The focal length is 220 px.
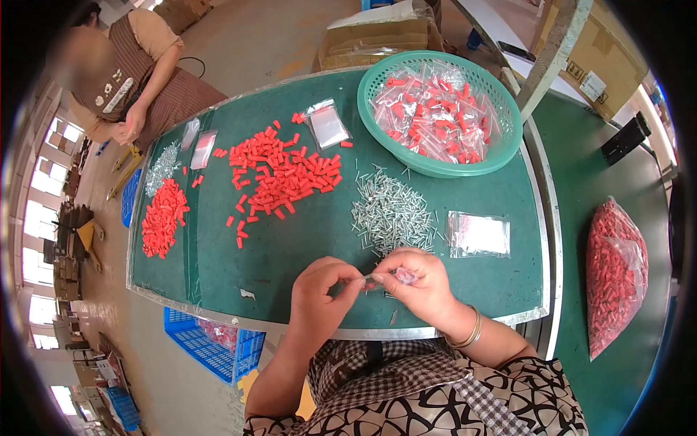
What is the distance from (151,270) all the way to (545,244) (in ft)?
3.11

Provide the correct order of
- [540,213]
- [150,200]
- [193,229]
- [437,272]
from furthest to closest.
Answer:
[150,200] → [193,229] → [540,213] → [437,272]

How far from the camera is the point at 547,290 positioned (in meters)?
0.28

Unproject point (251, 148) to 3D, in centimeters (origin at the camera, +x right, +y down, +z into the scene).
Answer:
(-20.8, -17.3, 42.9)

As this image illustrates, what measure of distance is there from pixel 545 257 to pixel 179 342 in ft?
5.07

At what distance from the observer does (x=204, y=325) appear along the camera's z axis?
112.8 cm

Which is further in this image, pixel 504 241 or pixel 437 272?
pixel 504 241

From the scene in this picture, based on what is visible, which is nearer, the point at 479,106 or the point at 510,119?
the point at 510,119

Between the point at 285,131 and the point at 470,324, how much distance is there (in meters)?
0.49

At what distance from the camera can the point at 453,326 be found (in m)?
0.24

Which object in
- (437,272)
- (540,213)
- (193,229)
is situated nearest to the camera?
(437,272)

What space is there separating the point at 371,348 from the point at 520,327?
37.8cm

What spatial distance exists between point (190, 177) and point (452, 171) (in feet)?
1.94

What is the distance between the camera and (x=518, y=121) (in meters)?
0.25

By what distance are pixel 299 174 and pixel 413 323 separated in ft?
1.04

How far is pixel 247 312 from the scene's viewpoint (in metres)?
0.37

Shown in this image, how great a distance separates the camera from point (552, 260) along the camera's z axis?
286mm

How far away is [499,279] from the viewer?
30.8cm

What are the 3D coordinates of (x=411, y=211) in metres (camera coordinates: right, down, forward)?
(0.101, -0.027, 0.342)

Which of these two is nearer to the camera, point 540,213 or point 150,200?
point 540,213

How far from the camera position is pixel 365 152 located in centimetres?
39.2

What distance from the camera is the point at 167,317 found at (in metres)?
0.90

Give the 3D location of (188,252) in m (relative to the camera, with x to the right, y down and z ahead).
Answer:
(-0.373, 0.058, 0.425)
